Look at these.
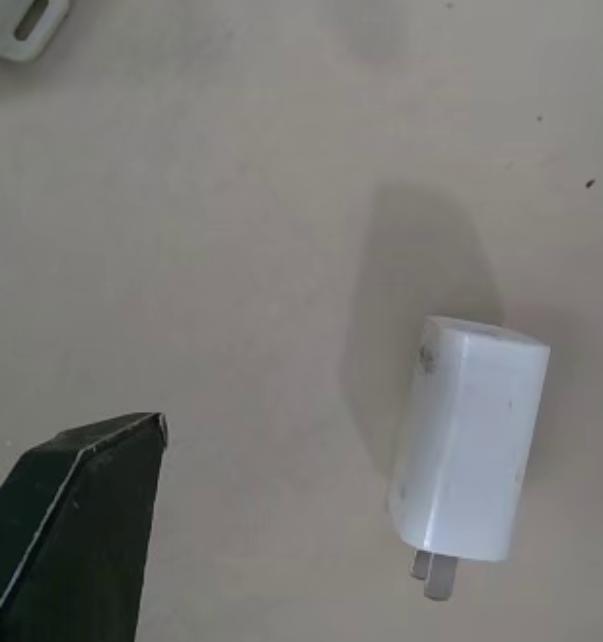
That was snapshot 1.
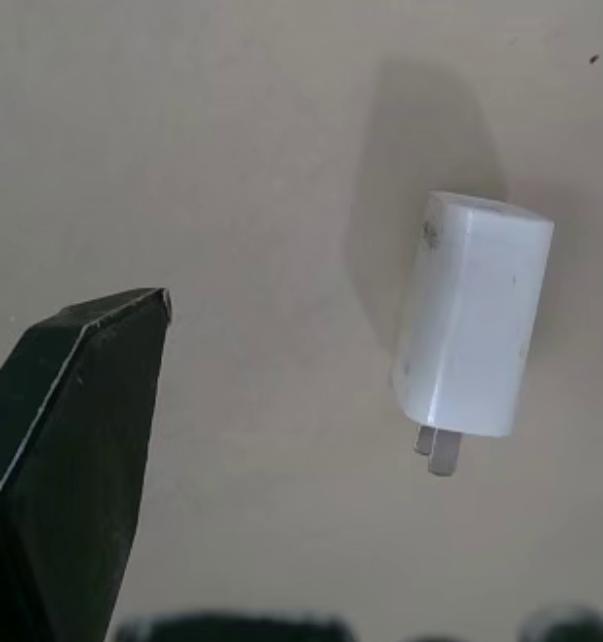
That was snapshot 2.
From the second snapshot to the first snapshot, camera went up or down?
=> Up
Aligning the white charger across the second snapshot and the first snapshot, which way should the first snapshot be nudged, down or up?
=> Up
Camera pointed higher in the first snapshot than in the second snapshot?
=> Yes
